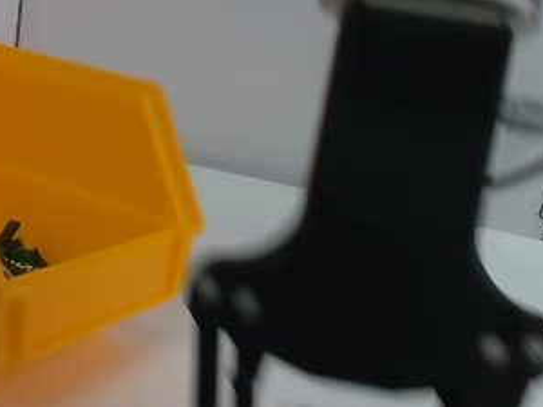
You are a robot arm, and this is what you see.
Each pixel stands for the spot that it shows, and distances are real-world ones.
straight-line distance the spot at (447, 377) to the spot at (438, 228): 3.2 cm
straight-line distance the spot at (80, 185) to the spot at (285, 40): 34.6 cm
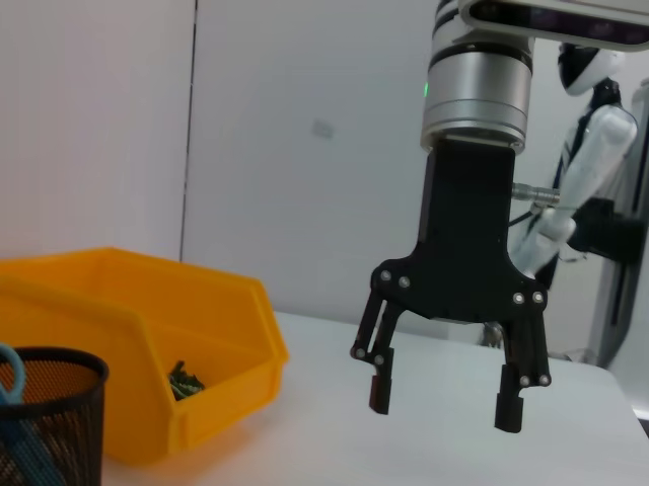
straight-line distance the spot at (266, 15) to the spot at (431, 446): 60.4 cm
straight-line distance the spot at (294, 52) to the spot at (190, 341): 45.7 cm
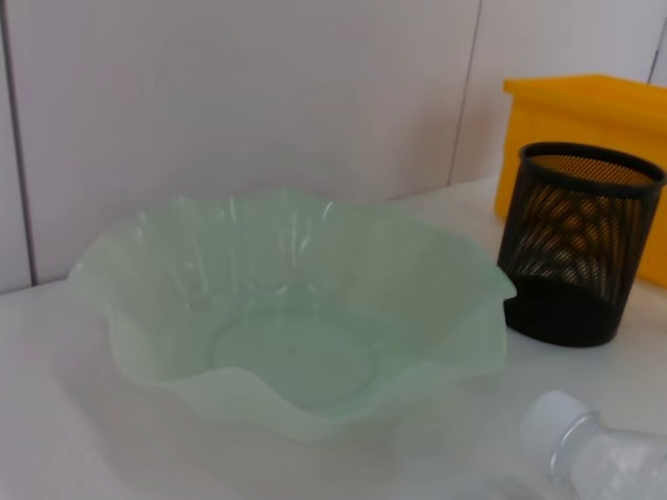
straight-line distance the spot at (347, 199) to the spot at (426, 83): 12.5 cm
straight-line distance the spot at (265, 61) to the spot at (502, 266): 21.1 cm
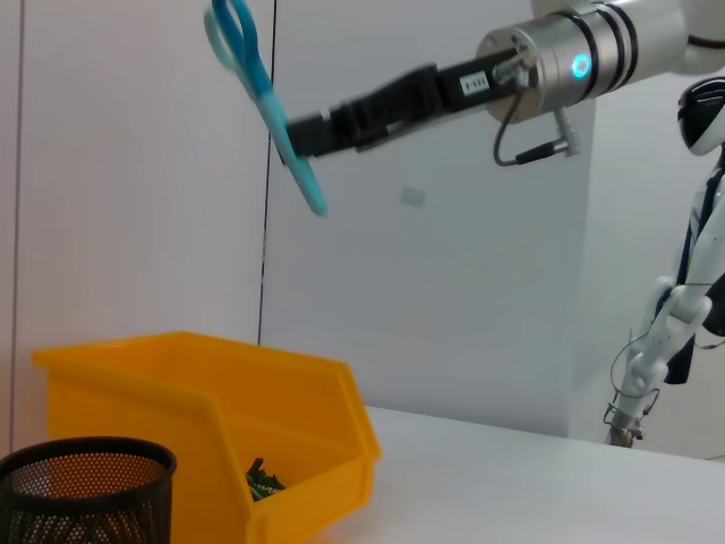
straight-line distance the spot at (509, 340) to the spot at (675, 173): 153.5 cm
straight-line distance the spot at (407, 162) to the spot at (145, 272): 34.5 cm
